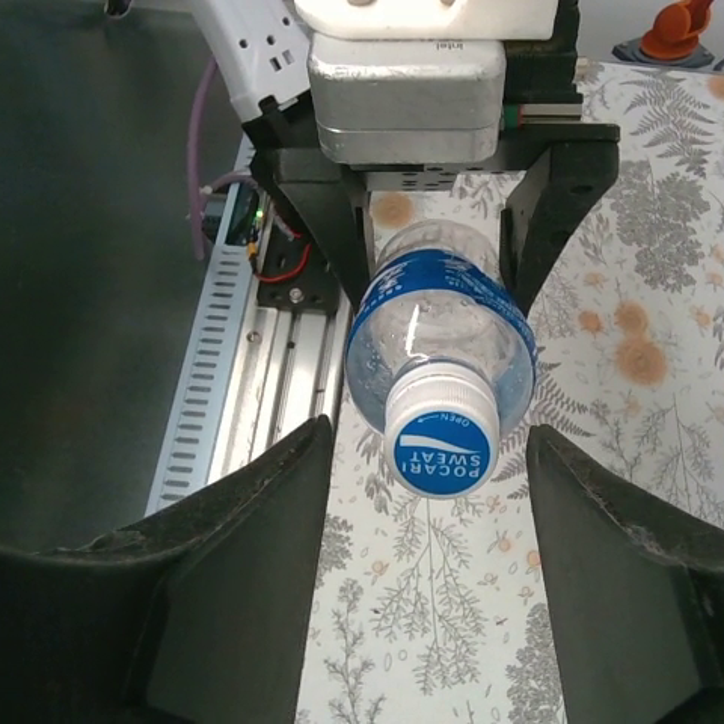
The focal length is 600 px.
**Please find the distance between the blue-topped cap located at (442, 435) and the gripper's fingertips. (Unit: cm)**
Roughly 0.4 centimeters

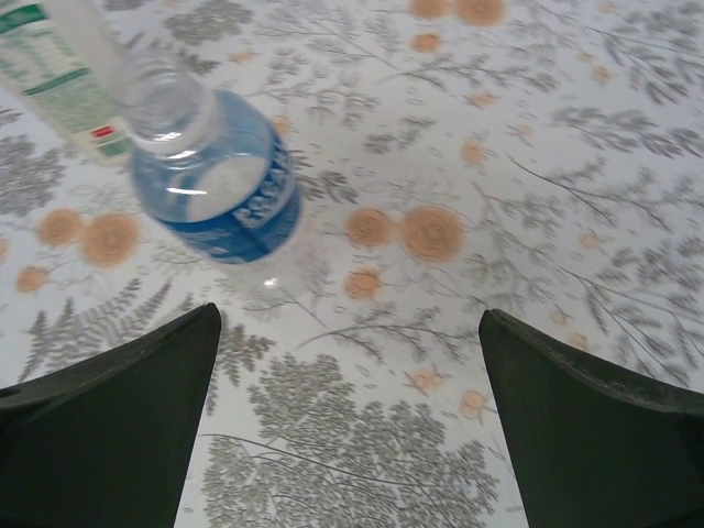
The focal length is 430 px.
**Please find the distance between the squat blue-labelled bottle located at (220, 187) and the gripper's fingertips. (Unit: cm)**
Roughly 6.6 centimeters

